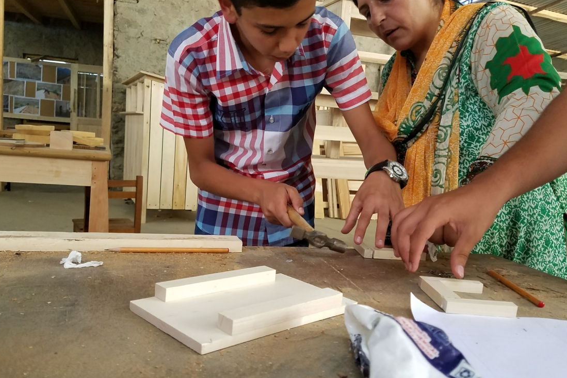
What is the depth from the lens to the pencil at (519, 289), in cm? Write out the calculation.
Opposite edges: (487, 270), (543, 306)
Real span across the line of sight: about 15.2 cm
Apparent span = sqrt((543 - 487)^2 + (306 - 270)^2) = 67 px
Focal length: about 450 px
Depth = focal length * real span / apparent span = 450 * 15.2 / 67 = 102.1 cm
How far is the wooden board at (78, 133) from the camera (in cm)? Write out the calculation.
Opposite edges: (62, 130), (95, 133)
Real span across the line of sight: about 20.8 cm
Apparent span = sqrt((95 - 62)^2 + (133 - 130)^2) = 33 px
Depth = focal length * real span / apparent span = 450 * 20.8 / 33 = 283.6 cm
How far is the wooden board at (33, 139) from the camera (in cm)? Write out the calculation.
Opposite edges: (12, 137), (49, 139)
Real span across the line of sight: about 22.9 cm
Apparent span = sqrt((49 - 12)^2 + (139 - 137)^2) = 37 px
Depth = focal length * real span / apparent span = 450 * 22.9 / 37 = 278.5 cm
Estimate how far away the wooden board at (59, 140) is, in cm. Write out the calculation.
Opposite edges: (49, 140), (73, 140)
Real span across the line of sight: about 13.3 cm
Apparent span = 73 - 49 = 24 px
Depth = focal length * real span / apparent span = 450 * 13.3 / 24 = 249.4 cm
